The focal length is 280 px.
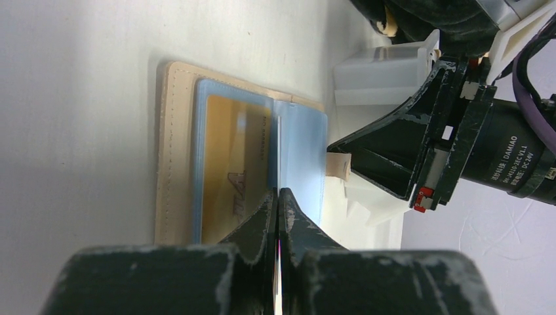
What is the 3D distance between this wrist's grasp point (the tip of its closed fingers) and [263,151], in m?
0.031

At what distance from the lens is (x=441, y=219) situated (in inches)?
28.94

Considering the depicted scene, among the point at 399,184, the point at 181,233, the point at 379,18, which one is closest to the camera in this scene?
the point at 181,233

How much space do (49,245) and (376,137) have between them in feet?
0.654

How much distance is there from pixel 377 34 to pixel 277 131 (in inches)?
11.33

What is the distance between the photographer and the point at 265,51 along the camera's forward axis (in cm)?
17.3

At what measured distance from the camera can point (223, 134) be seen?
0.458 feet

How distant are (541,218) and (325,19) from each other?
0.708 m

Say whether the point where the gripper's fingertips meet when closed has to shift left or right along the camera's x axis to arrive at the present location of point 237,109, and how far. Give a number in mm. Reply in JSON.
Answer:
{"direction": "left", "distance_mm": 21}

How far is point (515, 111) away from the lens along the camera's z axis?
166 millimetres

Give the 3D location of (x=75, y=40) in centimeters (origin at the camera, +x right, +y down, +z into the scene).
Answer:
(-6.5, -3.7, 8.8)

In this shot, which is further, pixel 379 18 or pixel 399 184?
pixel 379 18

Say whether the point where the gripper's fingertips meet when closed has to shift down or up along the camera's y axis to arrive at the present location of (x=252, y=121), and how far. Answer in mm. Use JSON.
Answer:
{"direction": "up", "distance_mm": 39}

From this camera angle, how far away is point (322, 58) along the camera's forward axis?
24.2cm

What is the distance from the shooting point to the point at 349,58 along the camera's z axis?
0.949 ft

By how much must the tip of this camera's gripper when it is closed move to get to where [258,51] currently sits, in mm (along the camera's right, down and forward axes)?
(-12, -82, 18)

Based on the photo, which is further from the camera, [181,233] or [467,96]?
[467,96]

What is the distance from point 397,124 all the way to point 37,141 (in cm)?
19.7

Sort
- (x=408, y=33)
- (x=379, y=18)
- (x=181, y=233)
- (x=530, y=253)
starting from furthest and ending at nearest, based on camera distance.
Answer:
(x=530, y=253)
(x=408, y=33)
(x=379, y=18)
(x=181, y=233)

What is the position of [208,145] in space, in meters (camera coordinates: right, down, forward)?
(-0.034, -0.006, 0.131)

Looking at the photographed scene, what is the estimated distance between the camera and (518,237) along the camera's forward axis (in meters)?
0.646

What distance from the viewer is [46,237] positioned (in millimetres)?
85

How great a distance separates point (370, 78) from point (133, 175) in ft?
0.666

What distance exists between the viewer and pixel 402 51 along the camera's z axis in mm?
264

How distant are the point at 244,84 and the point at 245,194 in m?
0.061

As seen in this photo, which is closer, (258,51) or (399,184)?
(258,51)

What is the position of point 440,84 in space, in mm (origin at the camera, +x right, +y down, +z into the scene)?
(96, -45, 171)
